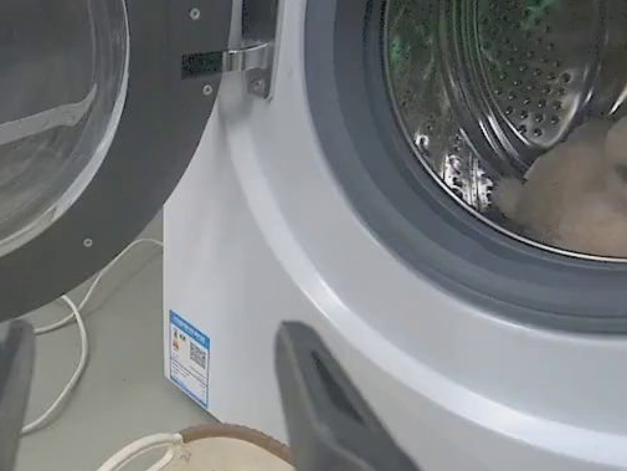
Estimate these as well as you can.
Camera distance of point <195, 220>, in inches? 23.5
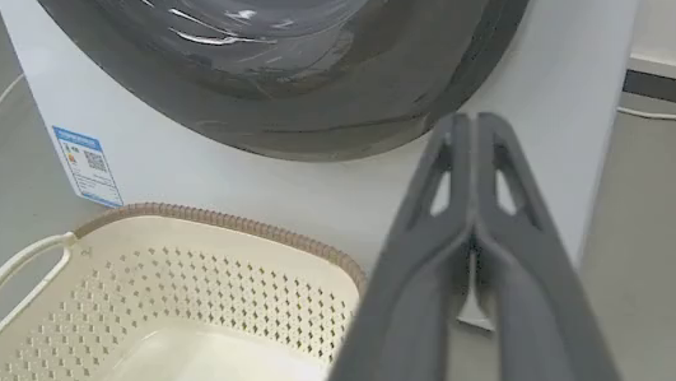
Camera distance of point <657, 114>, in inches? 36.2
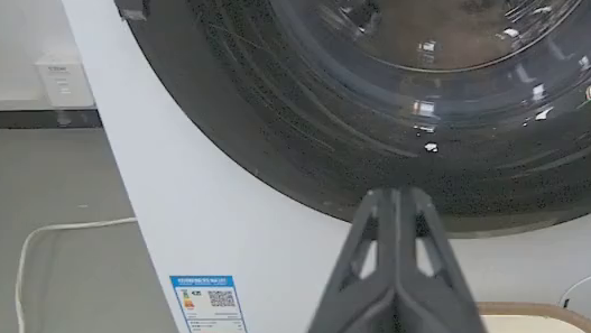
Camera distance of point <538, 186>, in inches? 17.0
